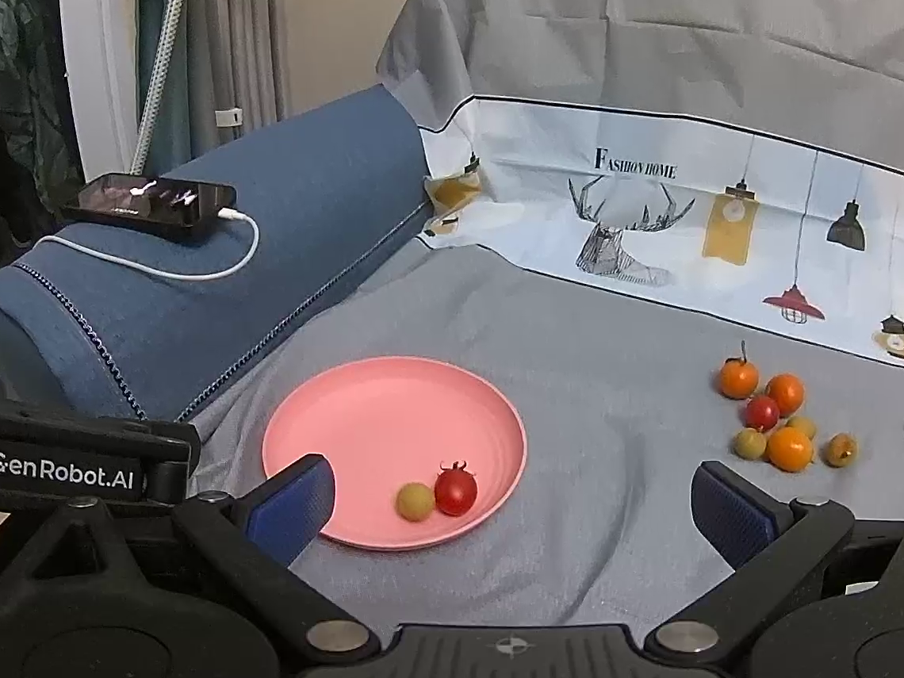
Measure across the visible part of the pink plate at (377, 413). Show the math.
Physical size ~ 20.0 cm
Edge pixels: (262, 453), (526, 453)
Apparent size = 526 - 262 = 264 px
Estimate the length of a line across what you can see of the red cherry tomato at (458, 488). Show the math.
Physical size ~ 3.4 cm
Edge pixels: (438, 509), (472, 475)
Apparent size = sqrt((472 - 438)**2 + (509 - 475)**2) = 48 px
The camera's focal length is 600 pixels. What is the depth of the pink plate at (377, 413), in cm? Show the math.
Depth = focal length * physical size / apparent size = 600 * 20.0 / 264 = 45.5 cm
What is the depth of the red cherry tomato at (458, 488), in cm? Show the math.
Depth = focal length * physical size / apparent size = 600 * 3.4 / 48 = 42.5 cm
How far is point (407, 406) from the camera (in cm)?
49.0
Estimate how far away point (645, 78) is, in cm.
72.7
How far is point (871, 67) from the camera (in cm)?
63.5
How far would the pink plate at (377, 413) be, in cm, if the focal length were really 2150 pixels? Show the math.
Depth = focal length * physical size / apparent size = 2150 * 20.0 / 264 = 162.9 cm
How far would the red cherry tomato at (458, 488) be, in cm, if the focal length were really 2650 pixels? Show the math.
Depth = focal length * physical size / apparent size = 2650 * 3.4 / 48 = 187.7 cm
